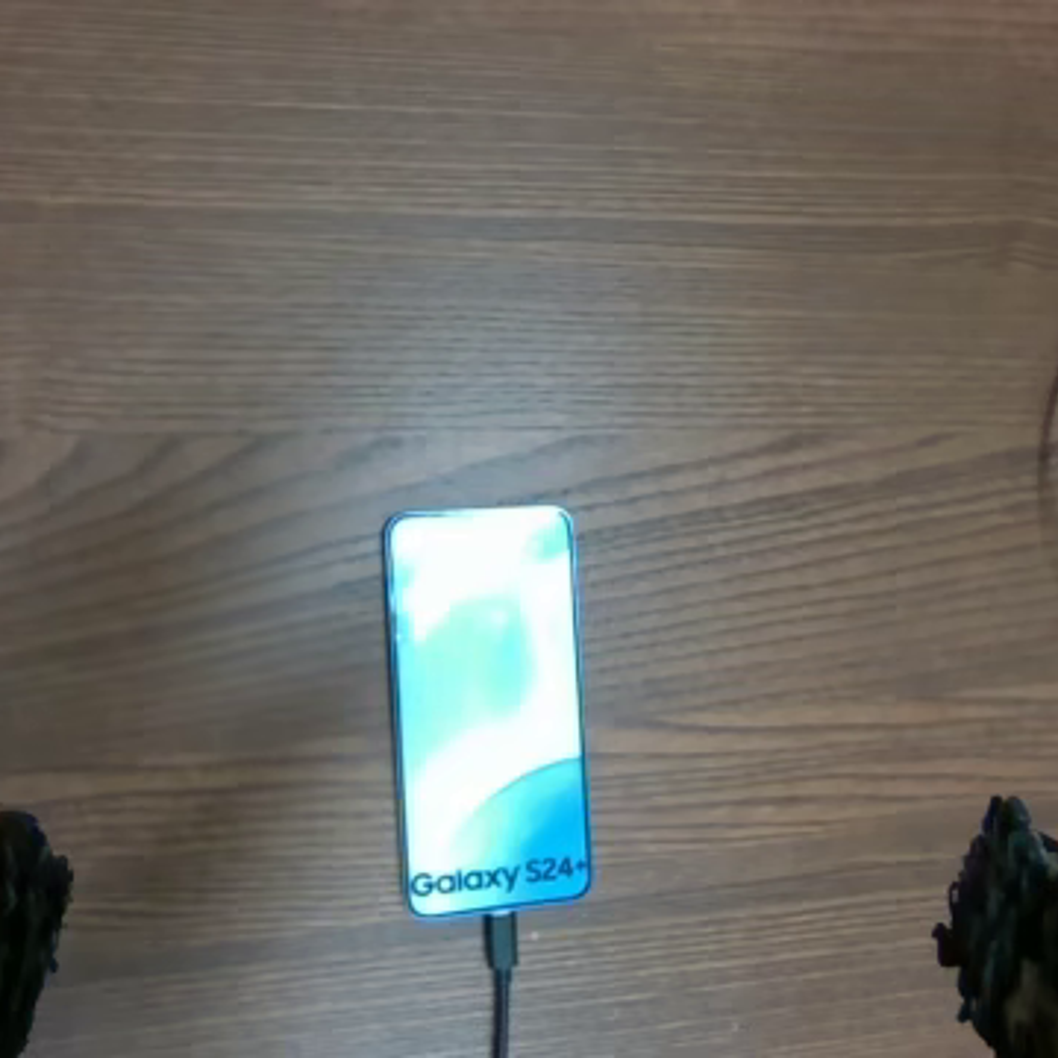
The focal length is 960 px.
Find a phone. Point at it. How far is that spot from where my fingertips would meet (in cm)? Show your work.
Where the fingertips would meet: pixel (513, 869), depth ~ 9.5 cm
Phone: pixel (477, 562), depth ~ 37.9 cm
Ahead = object depth - fingertip depth = 37.9 - 9.5 = 28.4 cm
Right of the fingertips ~ -1.7 cm
Down from the fingertips ~ -2.1 cm
Total distance = sqrt(ahead**2 + right**2 + down**2) = sqrt(28.4**2 + (-1.7)**2 + (-2.1)**2) = 28.5 cm
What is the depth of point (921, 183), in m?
0.445
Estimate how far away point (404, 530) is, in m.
0.374
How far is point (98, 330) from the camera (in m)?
0.360
